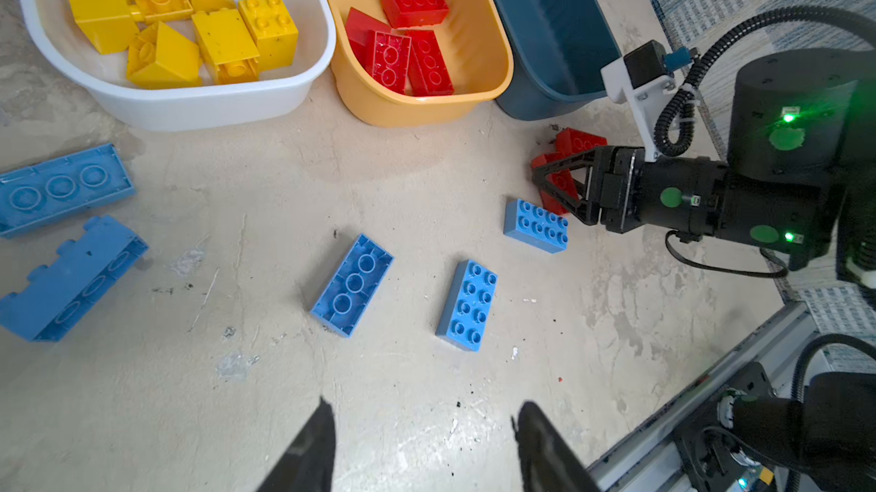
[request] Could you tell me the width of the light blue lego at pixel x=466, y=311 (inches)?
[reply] Maybe 1.4 inches.
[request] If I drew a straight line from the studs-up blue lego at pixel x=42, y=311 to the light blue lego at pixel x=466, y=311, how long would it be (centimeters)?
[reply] Looks like 24.9 centimeters.
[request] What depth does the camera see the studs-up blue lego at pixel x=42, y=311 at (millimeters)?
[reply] About 180 millimeters.
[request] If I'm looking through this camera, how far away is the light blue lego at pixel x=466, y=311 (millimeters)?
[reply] Approximately 292 millimeters.
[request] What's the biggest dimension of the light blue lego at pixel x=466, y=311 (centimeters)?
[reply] Roughly 6.4 centimeters at its longest.
